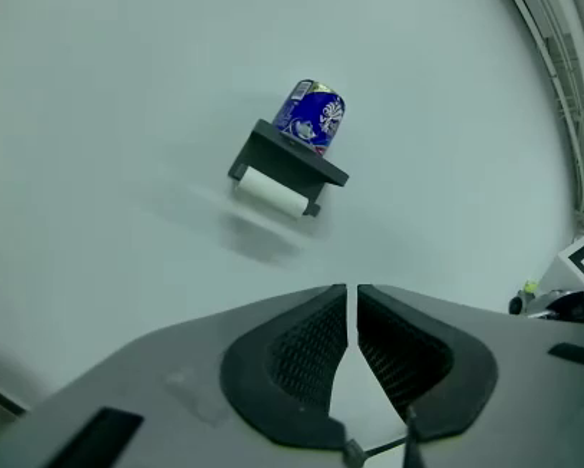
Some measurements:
Query: What depth does the camera see the surface at (531, 129) at?
(a) 35.8 cm
(b) 61.5 cm
Result: (b) 61.5 cm
Query: Can you tell me which is farther away, the surface at (543, 211) or the surface at (490, 55)?
(a) the surface at (490, 55)
(b) the surface at (543, 211)
Result: (b) the surface at (543, 211)
Query: What's the camera depth reading for the surface at (241, 121)?
(a) 35.2 cm
(b) 260.1 cm
(c) 68.5 cm
(d) 133.5 cm
Result: (a) 35.2 cm
